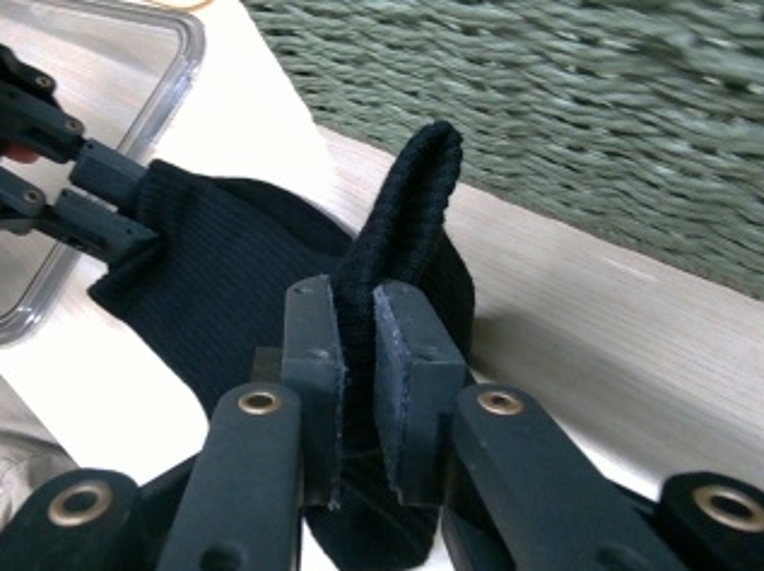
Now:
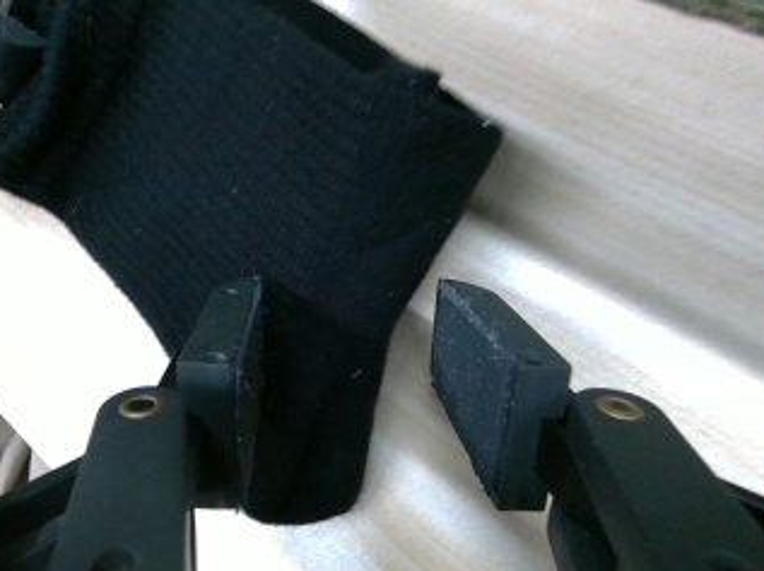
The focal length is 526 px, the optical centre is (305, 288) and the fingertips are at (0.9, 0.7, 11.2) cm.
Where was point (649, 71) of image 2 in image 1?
[521, 249]
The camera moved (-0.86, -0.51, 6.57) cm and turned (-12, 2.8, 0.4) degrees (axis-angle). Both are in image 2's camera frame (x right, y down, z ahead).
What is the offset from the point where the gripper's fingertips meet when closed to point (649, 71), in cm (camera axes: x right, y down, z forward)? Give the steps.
Match in image 1: (521, 249)
Lens distortion: small
With the camera's turn undone = (521, 249) rotated by (12, -2.8, -0.4) degrees = (498, 135)
Disparity in x = 498 − 649 = -151 px
Pixels from centre = 498 − 305 = 193 px
Depth = (focal length × move right − pixels from centre × move ahead) ÷ disparity = (526 × (-0.86) − 193 × 6.57) ÷ (-151) = (-452.36 − 1268.01) ÷ (-151) = -1720.37 ÷ (-151) = 11.4 cm
Right of the camera ≈ 7.6 cm
Down from the camera ≈ -4.8 cm
Offset = (right, down, depth) − fingertips = (7.6, -4.8, 11.4) − (0.9, 0.7, 11.2) = (6.7, -5.5, 0.2) cm
Between the fingers? no
